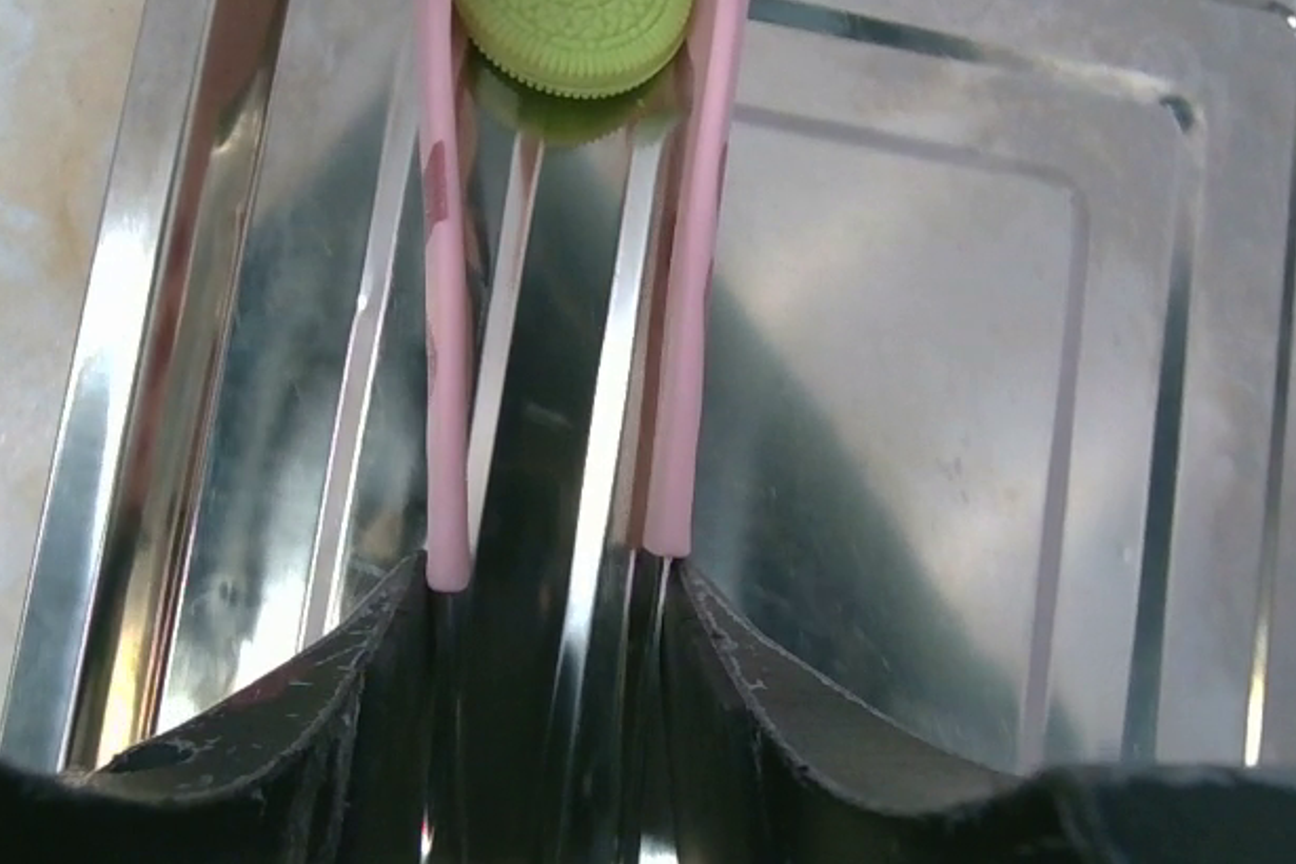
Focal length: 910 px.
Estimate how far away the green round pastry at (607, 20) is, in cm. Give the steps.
Physical size ≈ 3.9 cm
Opposite edges: (462, 20), (688, 20)
Apparent size = 688 − 462 = 226 px
Distance from the camera = focal length × physical size / apparent size = 910 × 3.9 / 226 = 15.7 cm
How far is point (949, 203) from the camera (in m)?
0.171
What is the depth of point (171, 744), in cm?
7.7
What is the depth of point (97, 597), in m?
0.150
